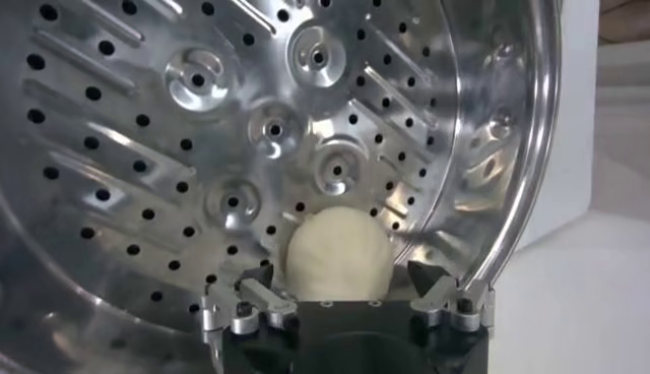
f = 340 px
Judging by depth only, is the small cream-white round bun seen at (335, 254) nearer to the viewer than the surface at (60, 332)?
No.
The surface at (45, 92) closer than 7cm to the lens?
No.
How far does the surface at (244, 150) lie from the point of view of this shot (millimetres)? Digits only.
203
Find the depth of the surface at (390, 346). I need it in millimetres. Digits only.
131
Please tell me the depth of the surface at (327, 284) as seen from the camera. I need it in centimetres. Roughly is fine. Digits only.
23
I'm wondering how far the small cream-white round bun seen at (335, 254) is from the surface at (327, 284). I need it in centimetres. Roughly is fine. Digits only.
2
